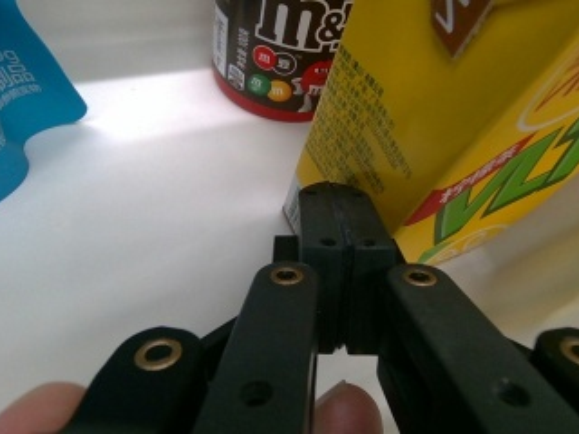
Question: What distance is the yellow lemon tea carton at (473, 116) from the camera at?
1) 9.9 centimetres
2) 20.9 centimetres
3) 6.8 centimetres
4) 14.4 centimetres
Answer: 3)

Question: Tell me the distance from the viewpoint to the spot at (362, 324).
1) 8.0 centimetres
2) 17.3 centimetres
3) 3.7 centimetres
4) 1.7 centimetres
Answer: 1)

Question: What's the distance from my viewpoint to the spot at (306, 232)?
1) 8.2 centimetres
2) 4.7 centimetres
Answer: 1)

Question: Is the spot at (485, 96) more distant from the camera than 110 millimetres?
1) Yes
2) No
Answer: 2)

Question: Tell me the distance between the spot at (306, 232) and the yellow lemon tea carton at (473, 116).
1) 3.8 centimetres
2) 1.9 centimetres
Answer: 1)

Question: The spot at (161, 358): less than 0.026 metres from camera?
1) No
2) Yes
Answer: 1)

